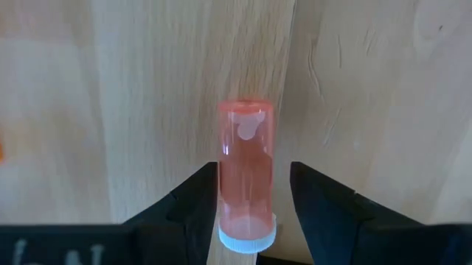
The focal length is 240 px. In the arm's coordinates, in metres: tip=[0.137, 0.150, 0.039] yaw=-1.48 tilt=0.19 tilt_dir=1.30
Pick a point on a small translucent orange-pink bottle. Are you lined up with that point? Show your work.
Small translucent orange-pink bottle: at (245, 173)
Spot straight below the gripper: (258, 171)
Offset right in the picture: about -0.005 m
Offset up in the picture: about 0.002 m
Picture right, in the arm's axes = (cos(yaw), sin(yaw)) = (cos(-1.48), sin(-1.48)) = (0.091, -0.996)
Picture up, in the arm's axes = (-sin(yaw), cos(yaw)) = (0.996, 0.091)
Move = offset right * picture right + offset up * picture up = -0.005 * (0.091, -0.996) + 0.002 * (0.996, 0.091) = (0.002, 0.005) m
Target = tip + move = (0.137, 0.150) + (0.002, 0.005) = (0.139, 0.155) m
Distance to move = sqrt(0.002^2 + 0.005^2) = 0.005 m
Lined up (within 0.02 m)? 0.005 < 0.02, so yes
